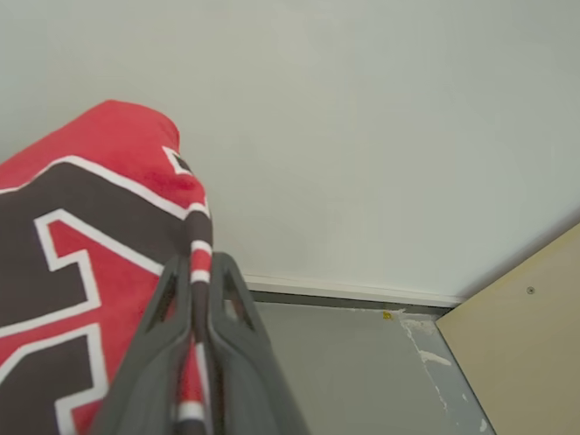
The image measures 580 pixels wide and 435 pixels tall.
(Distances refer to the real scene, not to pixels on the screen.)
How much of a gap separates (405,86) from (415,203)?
18.7cm

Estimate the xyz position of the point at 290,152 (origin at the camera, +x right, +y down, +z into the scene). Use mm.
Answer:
(-1, -75, 514)

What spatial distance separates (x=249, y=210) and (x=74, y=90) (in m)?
0.252

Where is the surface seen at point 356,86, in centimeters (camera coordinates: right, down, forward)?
(6.7, -13.5, 47.8)

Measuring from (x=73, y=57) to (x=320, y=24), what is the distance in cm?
22.7

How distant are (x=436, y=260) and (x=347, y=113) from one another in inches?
13.84

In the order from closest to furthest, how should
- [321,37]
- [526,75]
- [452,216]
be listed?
1. [321,37]
2. [526,75]
3. [452,216]

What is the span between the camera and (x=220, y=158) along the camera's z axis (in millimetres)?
490

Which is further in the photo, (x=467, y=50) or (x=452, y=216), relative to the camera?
(x=452, y=216)

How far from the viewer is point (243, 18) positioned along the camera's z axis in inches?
15.58

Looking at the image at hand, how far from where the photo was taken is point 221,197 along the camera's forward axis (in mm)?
529

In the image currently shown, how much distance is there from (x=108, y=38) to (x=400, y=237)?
48.0cm

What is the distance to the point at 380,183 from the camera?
1.918 feet

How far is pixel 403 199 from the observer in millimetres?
618

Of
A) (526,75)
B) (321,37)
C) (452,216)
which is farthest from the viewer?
(452,216)

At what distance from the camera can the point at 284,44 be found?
42.4 centimetres

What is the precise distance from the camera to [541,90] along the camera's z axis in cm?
54.9

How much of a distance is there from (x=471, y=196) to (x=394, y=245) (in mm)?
123

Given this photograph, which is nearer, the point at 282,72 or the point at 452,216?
the point at 282,72

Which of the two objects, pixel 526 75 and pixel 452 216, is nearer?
pixel 526 75

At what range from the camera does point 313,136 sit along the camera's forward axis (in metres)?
0.508

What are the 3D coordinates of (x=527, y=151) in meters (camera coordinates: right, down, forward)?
(0.303, -0.083, 0.616)

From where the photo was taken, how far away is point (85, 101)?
39.8 cm
